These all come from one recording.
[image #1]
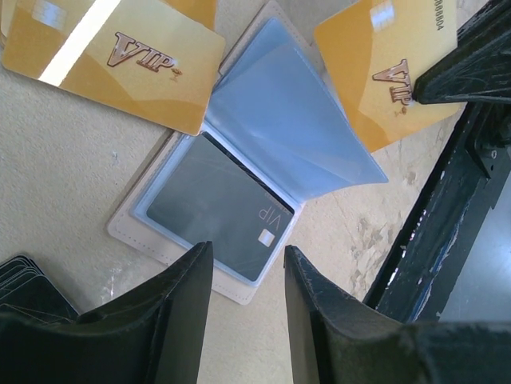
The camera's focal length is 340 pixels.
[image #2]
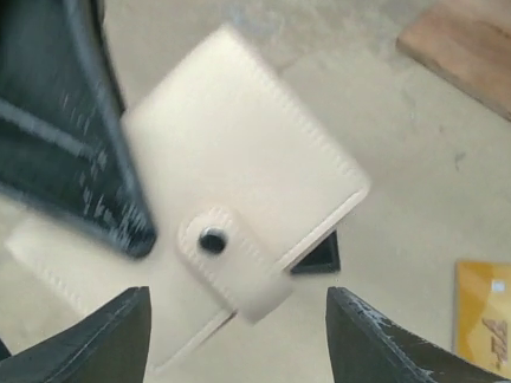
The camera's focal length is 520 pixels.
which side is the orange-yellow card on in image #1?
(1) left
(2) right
2
